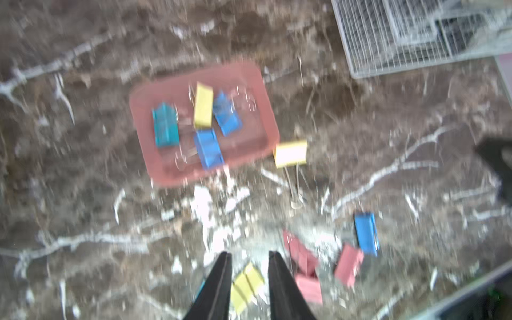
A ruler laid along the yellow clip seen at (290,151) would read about 5.2 centimetres.
